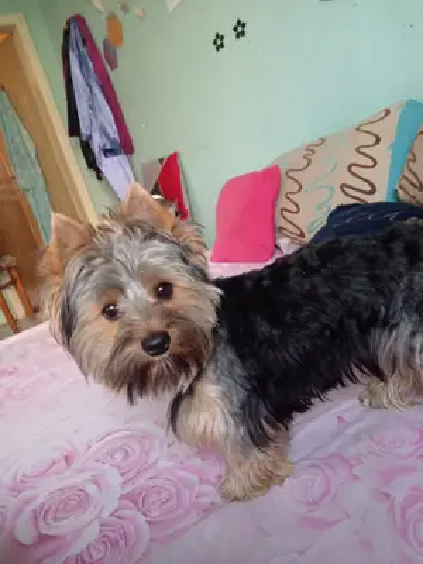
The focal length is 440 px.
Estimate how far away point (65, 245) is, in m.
0.412
